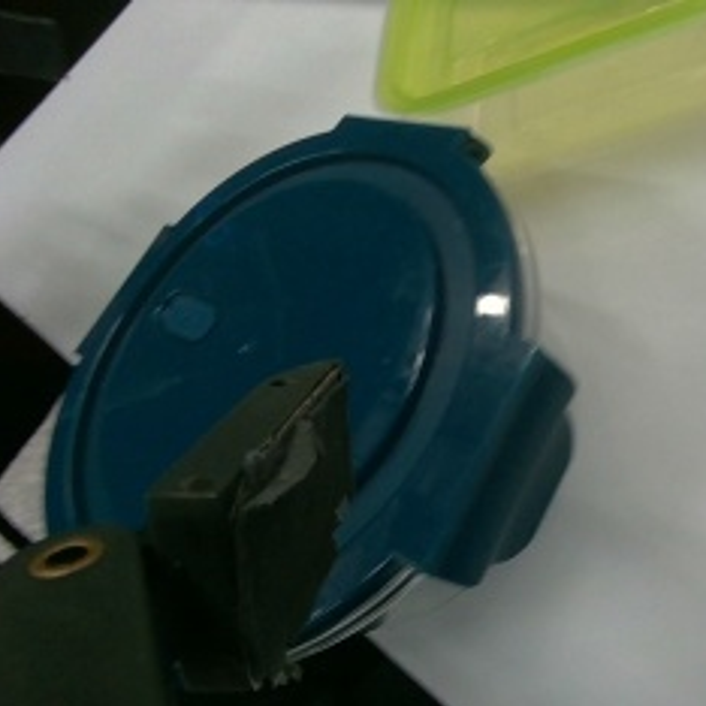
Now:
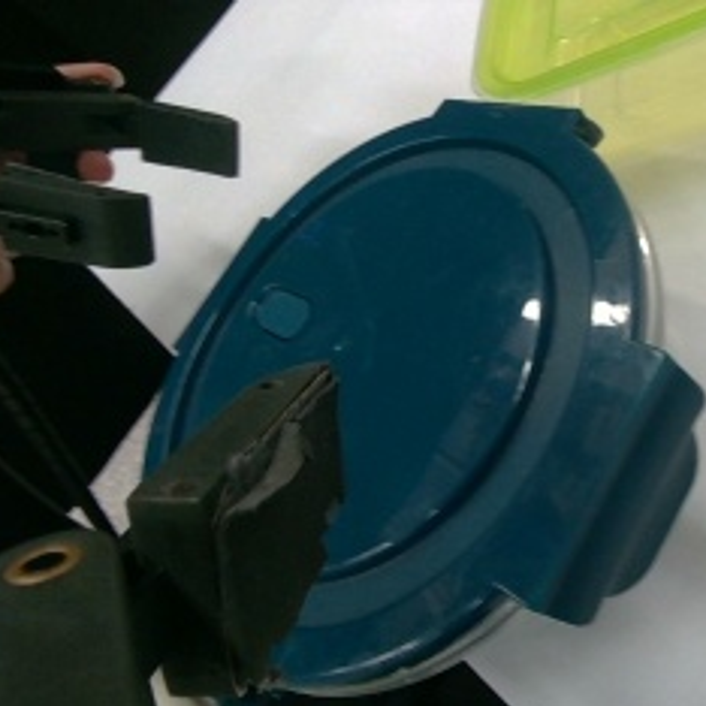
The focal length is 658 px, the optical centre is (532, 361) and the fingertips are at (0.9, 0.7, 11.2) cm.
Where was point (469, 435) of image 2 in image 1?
[375, 424]
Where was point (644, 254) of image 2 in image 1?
[523, 261]
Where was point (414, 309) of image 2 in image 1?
[317, 311]
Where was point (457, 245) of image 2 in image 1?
[356, 252]
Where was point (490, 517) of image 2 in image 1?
[388, 495]
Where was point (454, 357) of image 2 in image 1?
[354, 354]
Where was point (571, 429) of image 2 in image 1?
[458, 415]
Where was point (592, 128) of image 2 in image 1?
[483, 145]
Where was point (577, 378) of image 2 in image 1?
[463, 370]
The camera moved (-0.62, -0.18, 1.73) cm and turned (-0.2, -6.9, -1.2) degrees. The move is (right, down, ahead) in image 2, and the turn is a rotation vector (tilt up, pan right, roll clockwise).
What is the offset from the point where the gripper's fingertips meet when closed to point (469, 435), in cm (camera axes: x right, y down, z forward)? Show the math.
Match in image 1: (375, 424)
Lens distortion: small
Corrected for the turn = (375, 424) rotated by (0.2, 6.9, 1.2) degrees = (456, 418)
Parallax in y = 418 - 435 = -17 px
Pixels from centre = 418 - 361 = 57 px
Depth = (focal length * move down - pixels from centre * move ahead) / parallax = (658 * (-0.18) - 57 * 1.73) / (-17) = (-118.44 - 98.61) / (-17) = -217.05 / (-17) = 12.8 cm
Right of the camera = (x - centre x) * depth / focal length = (469 - 532) * 12.8 / 658 = -1.2 cm
Down from the camera = (y - centre y) * depth / focal length = (435 - 361) * 12.8 / 658 = 1.4 cm
Offset = (right, down, depth) - fingertips = (-1.2, 1.4, 12.8) - (0.9, 0.7, 11.2) = (-2.1, 0.7, 1.6) cm
Between the fingers? maybe
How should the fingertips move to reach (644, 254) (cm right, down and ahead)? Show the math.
Match in image 1: (523, 261)
Lens distortion: small
Corrected for the turn = (523, 261) rotated by (0.2, 6.9, 1.2) degrees = (605, 259)
Parallax in x = 605 - 644 = -39 px
Pixels from centre = 605 - 532 = 73 px
Depth = (focal length * move right - pixels from centre * move ahead) / parallax = (658 * (-0.62) - 73 * 1.73) / (-39) = (-407.96 - 126.29) / (-39) = -534.25 / (-39) = 13.7 cm
Right of the camera = (x - centre x) * depth / focal length = (644 - 532) * 13.7 / 658 = 2.3 cm
Down from the camera = (y - centre y) * depth / focal length = (254 - 361) * 13.7 / 658 = -2.2 cm
Offset = (right, down, depth) - fingertips = (2.3, -2.2, 13.7) - (0.9, 0.7, 11.2) = (1.4, -2.9, 2.5) cm
Between the fingers? no
